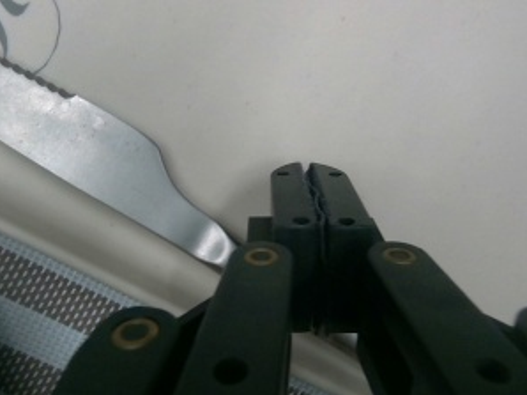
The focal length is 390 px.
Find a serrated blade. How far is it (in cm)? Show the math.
Position in the image: (57, 128)
Edges: (48, 169), (87, 101)
Size in pixels = sqrt((87 - 48)^2 + (169 - 101)^2) = 78 px
Real size ≈ 2.1 cm
Distance = focal length * real size / size in pixels = 390 * 2.1 / 78 = 10.5 cm
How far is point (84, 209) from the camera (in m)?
0.10
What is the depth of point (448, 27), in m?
0.12
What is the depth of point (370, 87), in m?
0.12
